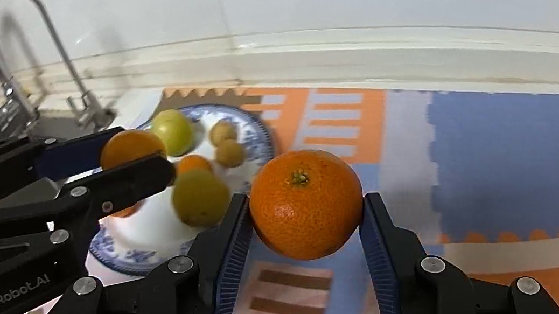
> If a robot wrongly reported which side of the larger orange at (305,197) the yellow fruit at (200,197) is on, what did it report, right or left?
right
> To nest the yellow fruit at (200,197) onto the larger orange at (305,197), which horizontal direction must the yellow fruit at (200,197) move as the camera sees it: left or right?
right
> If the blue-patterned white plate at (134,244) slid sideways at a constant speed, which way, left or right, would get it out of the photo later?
right
